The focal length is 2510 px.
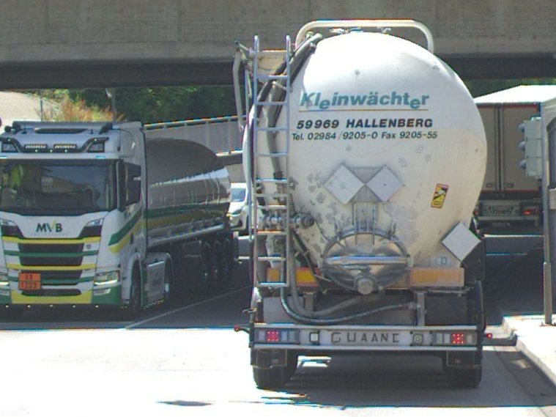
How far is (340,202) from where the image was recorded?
24951 mm

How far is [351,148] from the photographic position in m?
24.9

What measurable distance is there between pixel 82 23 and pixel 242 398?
914 inches

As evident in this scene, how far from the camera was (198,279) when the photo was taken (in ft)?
165

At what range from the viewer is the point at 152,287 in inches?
1798

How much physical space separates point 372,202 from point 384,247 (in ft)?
1.49

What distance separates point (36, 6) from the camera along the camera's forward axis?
48015 millimetres

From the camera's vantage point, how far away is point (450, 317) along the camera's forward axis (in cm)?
2507

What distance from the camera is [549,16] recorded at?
49.0 meters

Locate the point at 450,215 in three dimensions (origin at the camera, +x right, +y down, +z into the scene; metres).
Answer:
(1.72, 0.06, 25.06)

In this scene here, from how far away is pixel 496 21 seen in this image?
48.9m

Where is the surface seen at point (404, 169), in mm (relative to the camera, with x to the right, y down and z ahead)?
(1250, -378, 24748)

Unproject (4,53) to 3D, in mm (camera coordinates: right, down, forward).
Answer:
(-5176, -2892, 48014)

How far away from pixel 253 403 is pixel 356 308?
1390 millimetres

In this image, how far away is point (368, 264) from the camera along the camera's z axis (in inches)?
964
